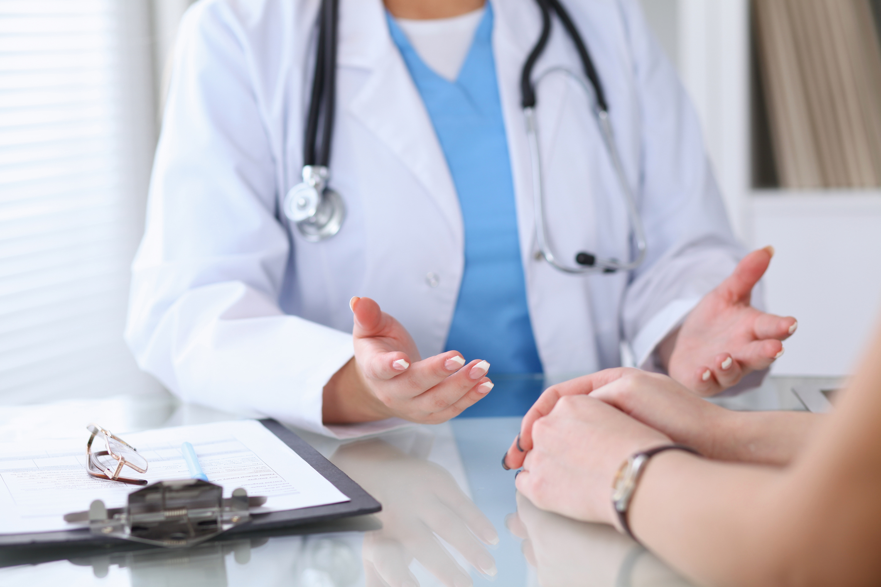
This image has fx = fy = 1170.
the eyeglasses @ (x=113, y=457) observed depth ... 80 centimeters.
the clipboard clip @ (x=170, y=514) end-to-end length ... 12 centimeters.
